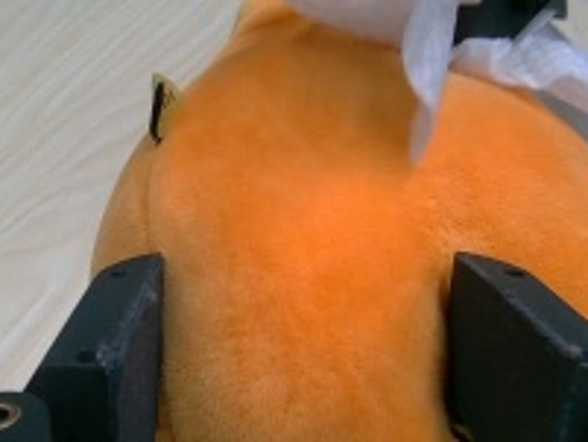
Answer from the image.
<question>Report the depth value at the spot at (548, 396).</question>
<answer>The spot at (548, 396) sits about 7.5 centimeters away.</answer>
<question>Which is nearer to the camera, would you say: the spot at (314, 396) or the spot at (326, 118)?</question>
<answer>The closer one is the spot at (314, 396).</answer>
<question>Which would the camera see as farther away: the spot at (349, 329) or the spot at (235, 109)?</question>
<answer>Probably the spot at (235, 109).</answer>
